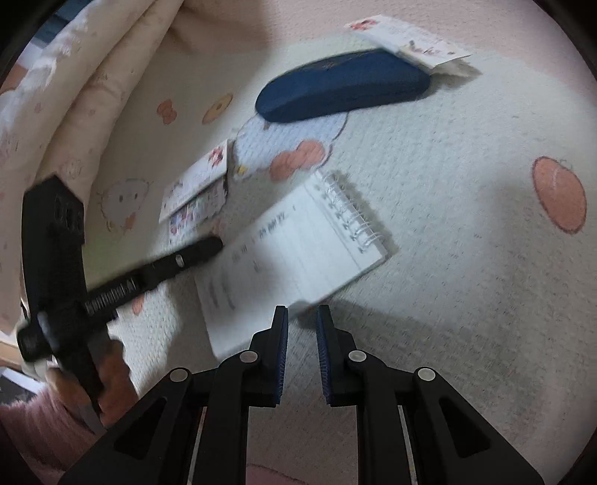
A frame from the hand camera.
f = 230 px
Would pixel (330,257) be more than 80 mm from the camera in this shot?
yes
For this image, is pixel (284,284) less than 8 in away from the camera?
yes
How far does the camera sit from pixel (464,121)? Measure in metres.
0.100 m
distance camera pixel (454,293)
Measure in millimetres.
90 mm
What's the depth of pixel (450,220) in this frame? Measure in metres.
0.098 m
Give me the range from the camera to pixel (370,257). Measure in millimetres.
113 mm
